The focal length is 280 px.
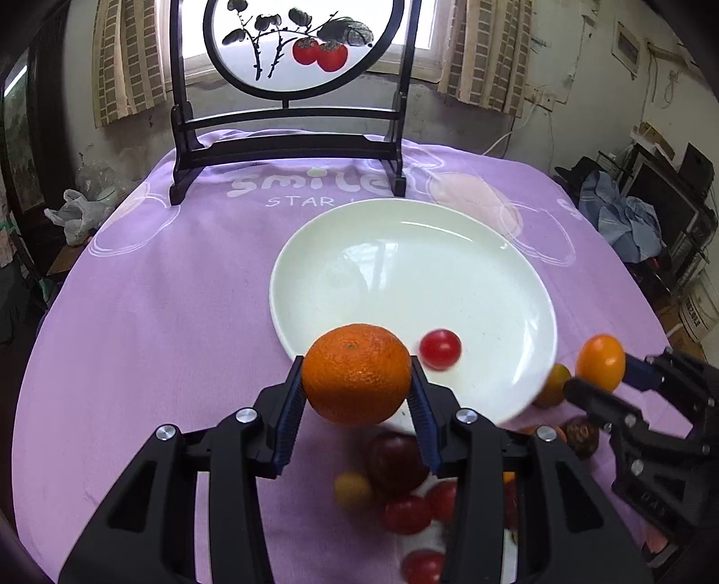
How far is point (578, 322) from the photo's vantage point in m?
0.249

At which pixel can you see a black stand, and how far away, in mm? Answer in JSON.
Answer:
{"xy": [288, 148], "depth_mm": 376}

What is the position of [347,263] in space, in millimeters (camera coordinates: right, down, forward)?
(-8, -31, 264)

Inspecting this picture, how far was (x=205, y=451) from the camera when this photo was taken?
65 millimetres

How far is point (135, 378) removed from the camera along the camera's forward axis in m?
0.167

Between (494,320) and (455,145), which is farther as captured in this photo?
(455,145)

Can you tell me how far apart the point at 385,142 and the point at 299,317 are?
32.0 centimetres

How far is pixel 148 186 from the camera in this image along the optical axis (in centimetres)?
34.1

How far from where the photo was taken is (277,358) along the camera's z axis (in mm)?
200

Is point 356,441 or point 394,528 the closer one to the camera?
point 394,528

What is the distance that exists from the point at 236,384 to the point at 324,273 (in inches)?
4.92

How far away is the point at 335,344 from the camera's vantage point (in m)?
0.105

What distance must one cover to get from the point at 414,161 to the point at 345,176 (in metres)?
0.150

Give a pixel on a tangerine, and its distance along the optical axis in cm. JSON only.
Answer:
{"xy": [357, 373], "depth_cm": 9.6}

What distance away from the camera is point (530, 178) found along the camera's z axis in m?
0.475

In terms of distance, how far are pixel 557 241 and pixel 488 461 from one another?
1.382ft

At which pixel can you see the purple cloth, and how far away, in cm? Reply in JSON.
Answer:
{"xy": [157, 292], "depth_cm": 22.2}

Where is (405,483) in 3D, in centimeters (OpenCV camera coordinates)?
(2.8, 10.6, 12.9)

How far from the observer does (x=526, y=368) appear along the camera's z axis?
19.0 centimetres

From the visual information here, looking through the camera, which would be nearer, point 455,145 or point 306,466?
point 306,466
